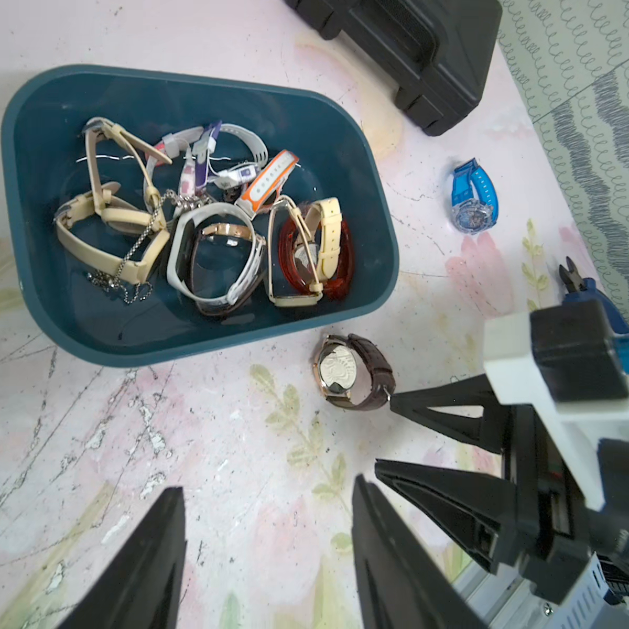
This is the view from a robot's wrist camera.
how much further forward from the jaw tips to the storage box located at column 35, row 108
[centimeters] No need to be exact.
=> Estimated 15 centimeters.
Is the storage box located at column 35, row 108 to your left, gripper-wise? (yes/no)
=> Yes
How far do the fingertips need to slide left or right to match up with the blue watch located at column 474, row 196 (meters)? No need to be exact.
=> Approximately 0.24 meters right.
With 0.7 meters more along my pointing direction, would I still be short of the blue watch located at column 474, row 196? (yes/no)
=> No
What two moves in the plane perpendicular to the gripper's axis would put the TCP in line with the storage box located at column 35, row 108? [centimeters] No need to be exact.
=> It's 13 centimeters left and 9 centimeters up.
